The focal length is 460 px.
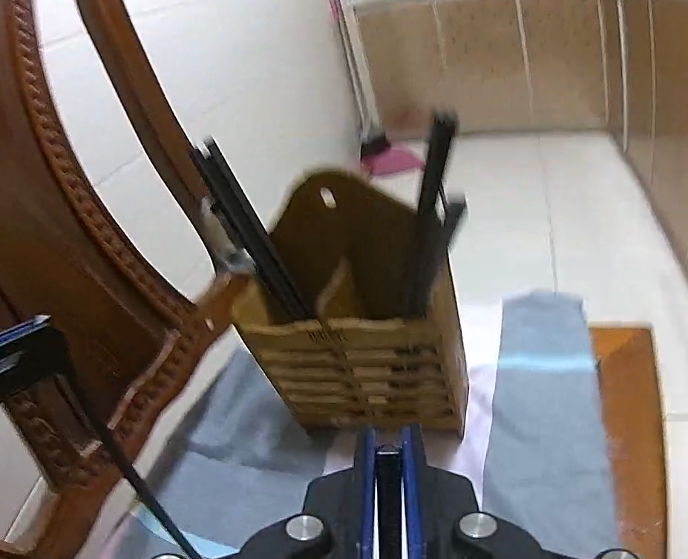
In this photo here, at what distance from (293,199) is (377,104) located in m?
2.063

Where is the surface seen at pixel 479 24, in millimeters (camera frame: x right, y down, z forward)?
(573, -1173, 1777)

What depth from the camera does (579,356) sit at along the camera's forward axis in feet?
1.113

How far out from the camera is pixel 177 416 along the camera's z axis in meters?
0.425

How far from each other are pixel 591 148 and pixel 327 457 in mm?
1920

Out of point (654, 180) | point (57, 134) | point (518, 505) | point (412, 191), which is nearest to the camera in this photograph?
point (518, 505)

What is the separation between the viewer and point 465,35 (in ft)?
6.006

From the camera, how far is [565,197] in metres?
1.449

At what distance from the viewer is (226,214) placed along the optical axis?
1.066ft

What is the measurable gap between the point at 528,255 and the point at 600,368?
95.1 centimetres

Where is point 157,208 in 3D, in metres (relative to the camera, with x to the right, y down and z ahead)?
(-0.402, -0.157, 0.923)

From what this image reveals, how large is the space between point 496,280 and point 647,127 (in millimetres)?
757

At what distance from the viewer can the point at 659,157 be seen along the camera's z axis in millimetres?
1095

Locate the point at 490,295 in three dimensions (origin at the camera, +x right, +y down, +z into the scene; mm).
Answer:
(373, 38, 1124)

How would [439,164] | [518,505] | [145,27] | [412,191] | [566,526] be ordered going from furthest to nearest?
[412,191], [145,27], [518,505], [566,526], [439,164]

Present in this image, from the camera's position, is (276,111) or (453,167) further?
(453,167)

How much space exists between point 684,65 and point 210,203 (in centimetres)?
108.7

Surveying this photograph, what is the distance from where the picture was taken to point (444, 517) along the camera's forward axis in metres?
0.080

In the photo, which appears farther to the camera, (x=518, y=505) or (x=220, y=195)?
(x=220, y=195)

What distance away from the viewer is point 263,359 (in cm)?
32.5

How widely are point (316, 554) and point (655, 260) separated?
131.1 centimetres

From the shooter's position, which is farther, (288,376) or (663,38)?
(663,38)

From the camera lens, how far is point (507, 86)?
6.298 feet
